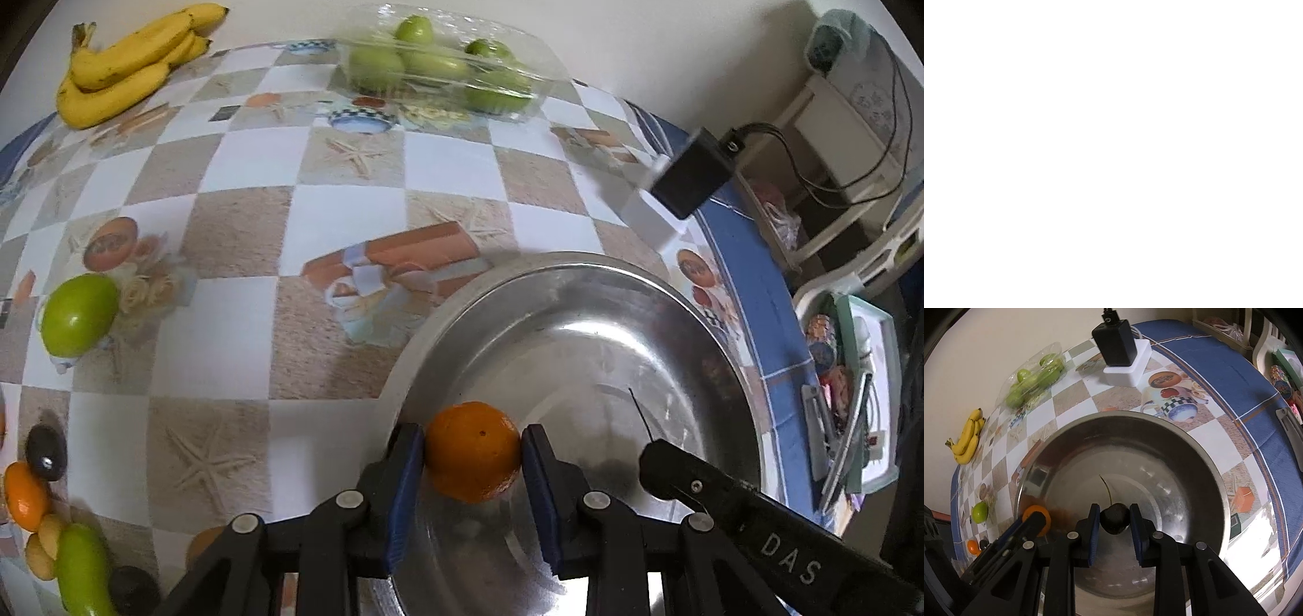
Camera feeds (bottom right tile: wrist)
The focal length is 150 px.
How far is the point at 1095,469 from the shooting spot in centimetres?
16.2

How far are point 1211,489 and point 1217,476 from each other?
1.2 centimetres

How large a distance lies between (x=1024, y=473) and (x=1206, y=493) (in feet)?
0.665

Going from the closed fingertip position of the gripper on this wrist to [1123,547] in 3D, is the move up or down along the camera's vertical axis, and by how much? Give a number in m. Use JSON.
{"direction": "down", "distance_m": 0.043}

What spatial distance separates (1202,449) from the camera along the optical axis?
109 mm

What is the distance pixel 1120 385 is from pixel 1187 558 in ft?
0.718

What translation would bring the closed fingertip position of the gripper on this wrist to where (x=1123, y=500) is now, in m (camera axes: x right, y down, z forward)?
(0.010, -0.006, 0.017)

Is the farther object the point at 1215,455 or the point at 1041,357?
the point at 1041,357

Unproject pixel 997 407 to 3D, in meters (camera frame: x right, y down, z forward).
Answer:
(-0.379, -0.206, 0.328)

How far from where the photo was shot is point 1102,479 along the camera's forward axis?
157mm

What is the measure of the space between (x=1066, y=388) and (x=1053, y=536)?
0.797 feet

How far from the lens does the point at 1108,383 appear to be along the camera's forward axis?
0.194 m

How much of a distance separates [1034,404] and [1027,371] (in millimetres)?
126

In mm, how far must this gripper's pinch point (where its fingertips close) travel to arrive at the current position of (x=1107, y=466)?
51

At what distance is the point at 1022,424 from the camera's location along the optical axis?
0.237 meters

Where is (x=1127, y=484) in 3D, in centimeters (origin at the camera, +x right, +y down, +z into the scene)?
(1.5, 1.4, 14.9)

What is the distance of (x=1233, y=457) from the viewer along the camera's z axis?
0.121 m

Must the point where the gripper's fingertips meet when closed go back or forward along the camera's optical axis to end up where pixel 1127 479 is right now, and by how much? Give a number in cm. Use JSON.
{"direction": "forward", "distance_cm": 2.0}

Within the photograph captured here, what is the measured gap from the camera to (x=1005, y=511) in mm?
199

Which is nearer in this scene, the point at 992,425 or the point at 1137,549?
the point at 1137,549

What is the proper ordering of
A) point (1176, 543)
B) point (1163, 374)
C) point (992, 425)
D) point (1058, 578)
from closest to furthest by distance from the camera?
point (1058, 578)
point (1176, 543)
point (1163, 374)
point (992, 425)

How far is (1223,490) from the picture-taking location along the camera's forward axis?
95 mm

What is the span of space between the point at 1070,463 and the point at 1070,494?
3.7cm

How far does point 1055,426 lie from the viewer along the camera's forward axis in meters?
0.206

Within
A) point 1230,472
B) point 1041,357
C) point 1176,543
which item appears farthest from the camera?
point 1041,357

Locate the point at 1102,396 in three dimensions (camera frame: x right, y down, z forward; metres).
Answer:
(-0.015, -0.110, 0.195)

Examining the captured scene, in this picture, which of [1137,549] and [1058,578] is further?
[1137,549]
